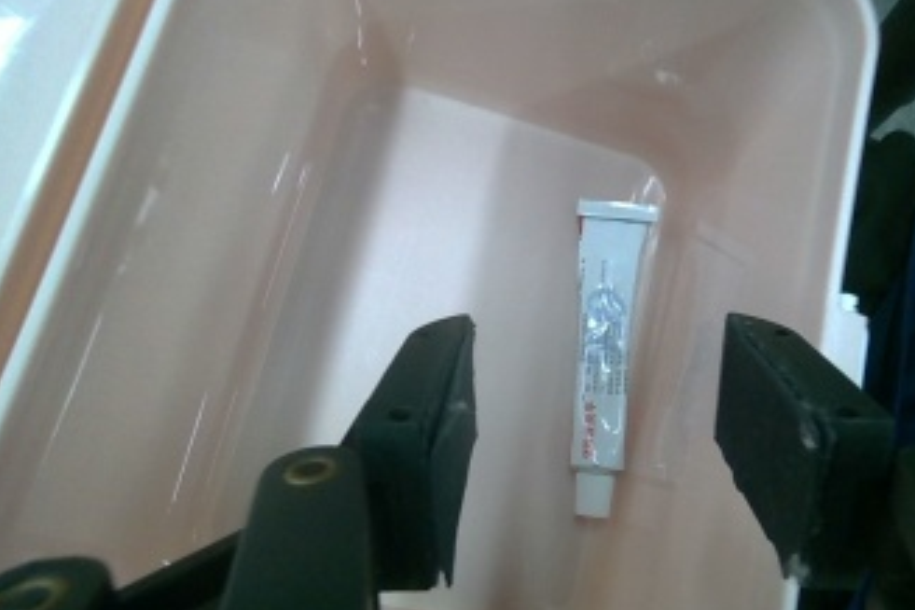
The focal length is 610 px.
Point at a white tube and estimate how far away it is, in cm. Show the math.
Position in the image: (616, 222)
Edges: (599, 517), (620, 201)
Span in pixels = √((620 - 599)² + (517 - 201)²) = 317 px
True span ≈ 12.8 cm
Depth = focal length · true span / span in pixels = 610 · 12.8 / 317 = 24.6 cm
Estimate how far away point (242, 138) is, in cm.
19.0
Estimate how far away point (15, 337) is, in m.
0.114
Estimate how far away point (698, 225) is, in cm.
24.3
